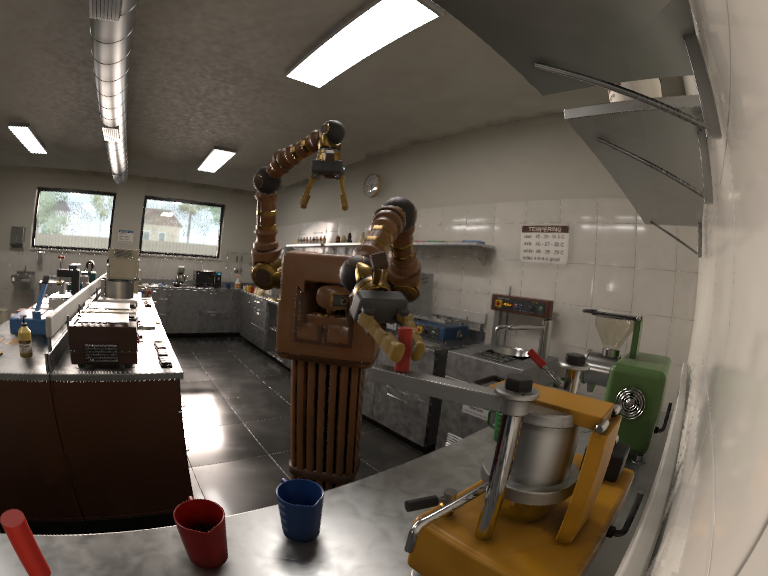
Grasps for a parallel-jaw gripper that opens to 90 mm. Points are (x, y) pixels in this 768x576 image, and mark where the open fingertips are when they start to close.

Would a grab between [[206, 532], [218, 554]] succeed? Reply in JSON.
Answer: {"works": true}

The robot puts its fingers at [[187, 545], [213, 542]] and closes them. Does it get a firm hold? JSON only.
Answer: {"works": false, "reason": "finger_hits_object"}

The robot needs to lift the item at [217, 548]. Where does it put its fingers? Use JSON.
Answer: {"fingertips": [[180, 543], [231, 535]]}

